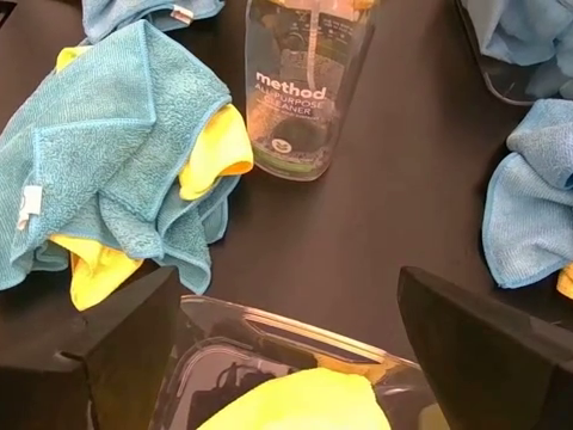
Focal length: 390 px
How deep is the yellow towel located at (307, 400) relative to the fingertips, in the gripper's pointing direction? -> 6.9 cm
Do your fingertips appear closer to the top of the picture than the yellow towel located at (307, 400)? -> yes
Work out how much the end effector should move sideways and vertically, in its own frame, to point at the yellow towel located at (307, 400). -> 1.8 cm right, 11.4 cm down
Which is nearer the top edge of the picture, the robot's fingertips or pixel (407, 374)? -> the robot's fingertips
